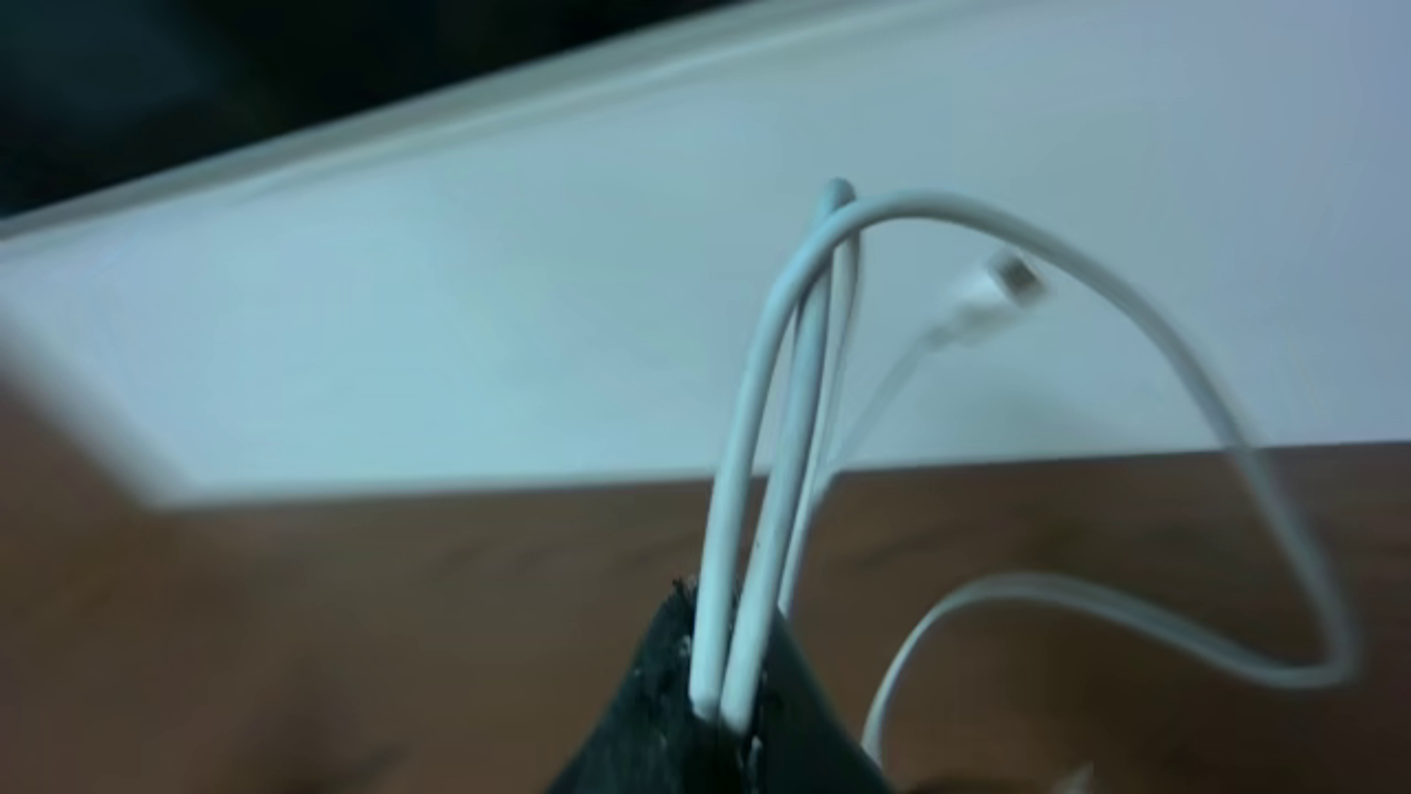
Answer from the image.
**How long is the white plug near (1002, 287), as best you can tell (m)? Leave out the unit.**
0.084

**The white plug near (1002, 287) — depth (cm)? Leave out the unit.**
49.9

